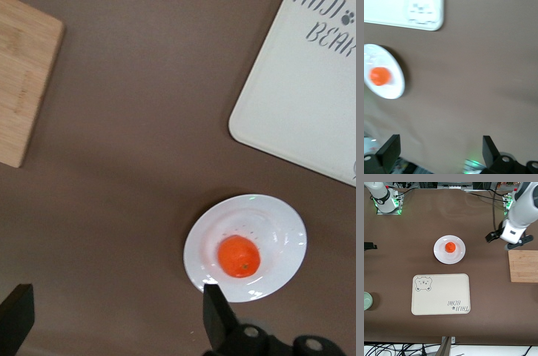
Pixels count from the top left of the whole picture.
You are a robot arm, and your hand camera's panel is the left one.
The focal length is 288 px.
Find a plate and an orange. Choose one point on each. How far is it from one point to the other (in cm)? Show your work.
Plate: pixel (272, 225), depth ≈ 53.4 cm
Orange: pixel (238, 256), depth ≈ 50.8 cm
Offset in the image plane ≈ 8.9 cm
Depth offset = 53.4 - 50.8 = 2.6 cm
Total distance = √(offset in the image plane² + depth offset²) = √(8.9² + 2.6²) = 9.3 cm
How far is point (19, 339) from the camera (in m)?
0.13
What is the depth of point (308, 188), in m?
0.52
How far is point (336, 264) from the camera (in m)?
0.57
